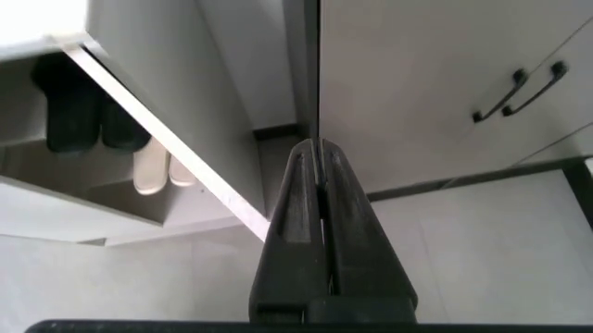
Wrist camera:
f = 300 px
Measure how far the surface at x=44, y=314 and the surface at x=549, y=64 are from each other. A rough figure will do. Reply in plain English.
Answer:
Best guess: 143 centimetres.
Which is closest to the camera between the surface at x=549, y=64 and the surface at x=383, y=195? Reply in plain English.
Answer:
Pretty sure it's the surface at x=549, y=64.
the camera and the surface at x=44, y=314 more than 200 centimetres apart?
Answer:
No
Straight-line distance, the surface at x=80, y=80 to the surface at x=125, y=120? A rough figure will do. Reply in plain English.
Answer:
The distance is about 9 centimetres.
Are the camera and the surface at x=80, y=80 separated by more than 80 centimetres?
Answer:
No
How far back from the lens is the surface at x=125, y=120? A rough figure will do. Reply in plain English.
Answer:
It's roughly 44 centimetres from the lens.
